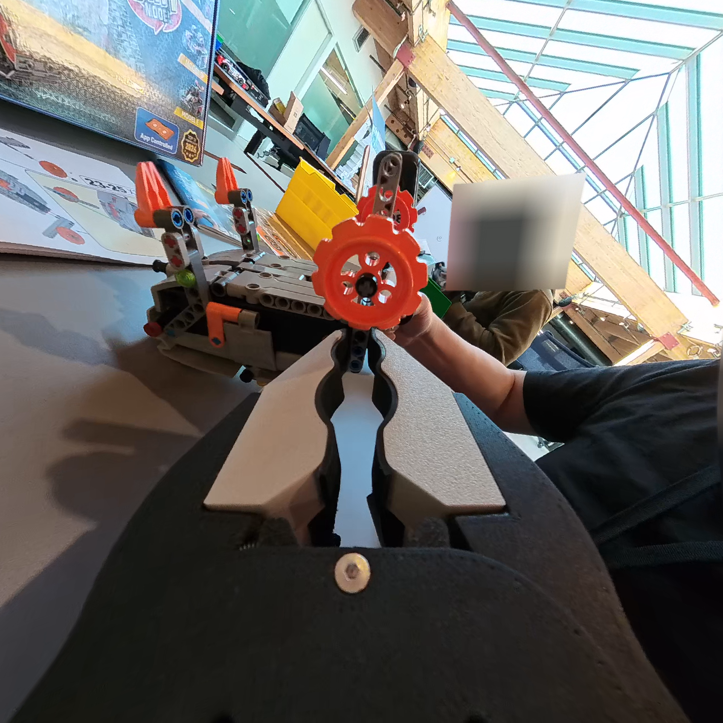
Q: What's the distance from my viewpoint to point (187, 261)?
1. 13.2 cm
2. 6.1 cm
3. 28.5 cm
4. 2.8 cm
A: 1
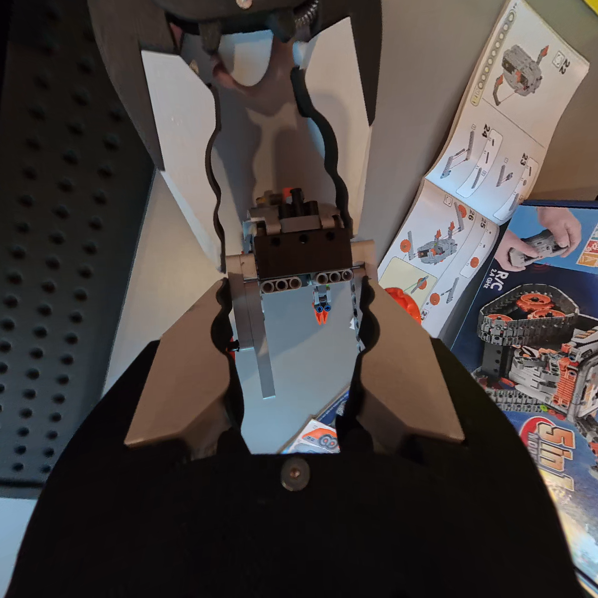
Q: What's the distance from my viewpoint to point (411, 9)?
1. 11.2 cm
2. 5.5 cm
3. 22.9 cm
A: 3
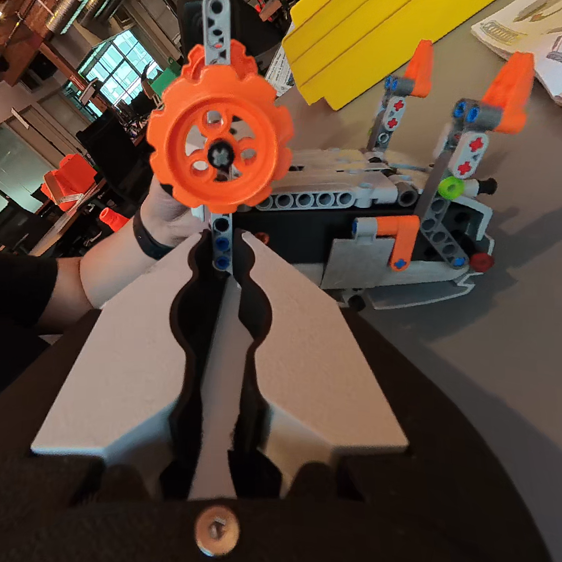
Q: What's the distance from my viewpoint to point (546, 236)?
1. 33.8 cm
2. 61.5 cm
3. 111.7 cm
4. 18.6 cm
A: 4
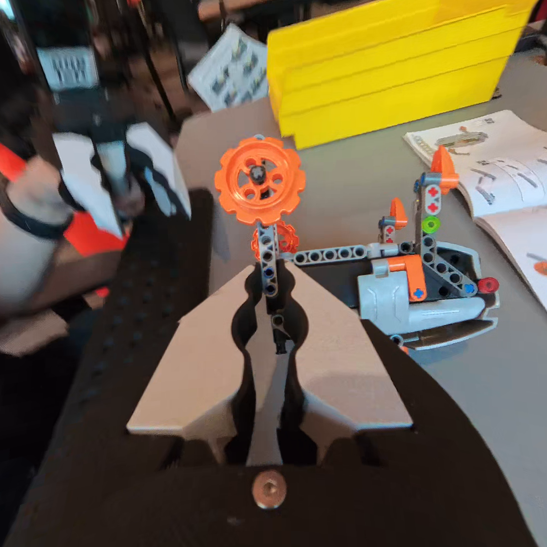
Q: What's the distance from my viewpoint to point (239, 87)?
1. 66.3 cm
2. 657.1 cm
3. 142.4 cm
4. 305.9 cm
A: 3
